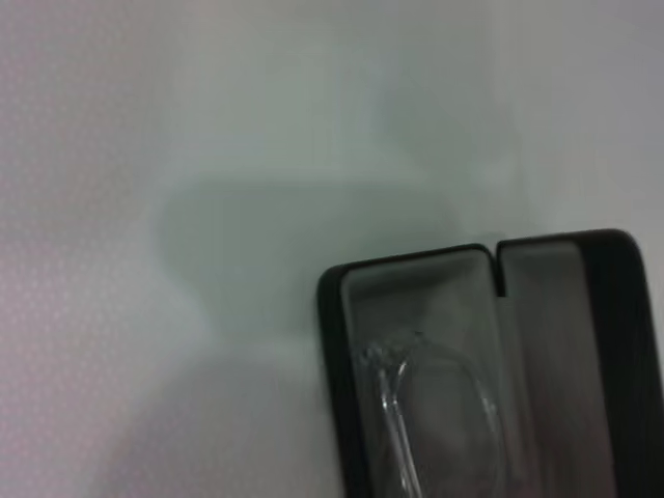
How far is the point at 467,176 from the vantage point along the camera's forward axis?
225mm

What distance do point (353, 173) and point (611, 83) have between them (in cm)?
13.3

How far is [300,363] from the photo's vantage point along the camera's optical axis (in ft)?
0.628

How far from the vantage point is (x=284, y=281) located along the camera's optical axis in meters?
0.191

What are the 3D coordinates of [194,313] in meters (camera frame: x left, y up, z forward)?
(0.041, -0.018, 0.177)

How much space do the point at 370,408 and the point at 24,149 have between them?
122mm

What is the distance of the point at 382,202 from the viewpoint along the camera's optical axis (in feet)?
0.681

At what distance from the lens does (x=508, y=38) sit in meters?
0.239

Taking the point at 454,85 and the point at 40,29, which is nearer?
the point at 40,29

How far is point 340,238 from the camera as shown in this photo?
199 mm

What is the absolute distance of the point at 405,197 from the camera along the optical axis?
21.2cm

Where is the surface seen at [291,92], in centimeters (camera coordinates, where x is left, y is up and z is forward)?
(1.5, 4.9, 19.5)

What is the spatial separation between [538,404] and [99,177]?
14.8 cm

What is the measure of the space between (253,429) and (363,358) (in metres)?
0.040

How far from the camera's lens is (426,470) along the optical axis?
20.5 centimetres

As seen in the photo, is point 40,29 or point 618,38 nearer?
point 40,29

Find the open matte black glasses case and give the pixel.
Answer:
[342, 353]

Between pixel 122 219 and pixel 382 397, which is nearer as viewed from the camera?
pixel 122 219
